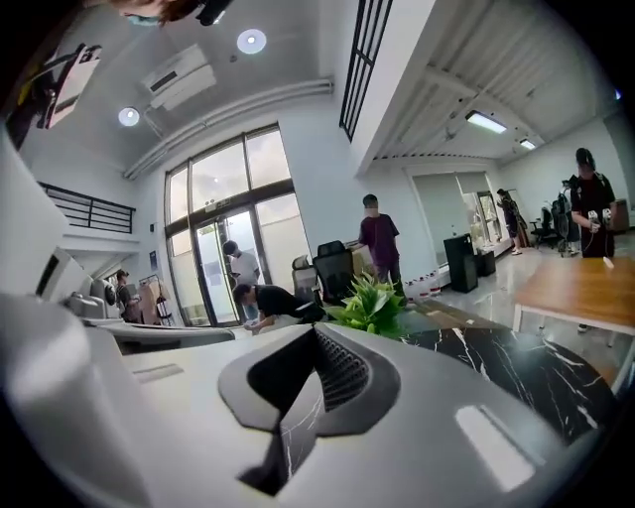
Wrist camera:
Input: For this image, determine the depth of the surface at 295,218.
Output: 2.89 metres
Input: What distance is there between the surface at 402,244 and the surface at 392,211?
Output: 0.64 metres
Input: What's the camera's distance to the surface at 284,166?
Output: 2.87 metres
